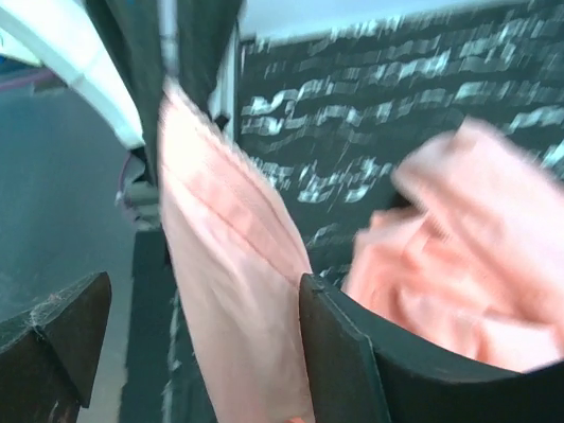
point (48, 312) camera depth - 10.1 cm
point (205, 176) depth - 11.6 cm
range to point (129, 184) - 59.7 cm
depth at point (236, 248) - 12.0 cm
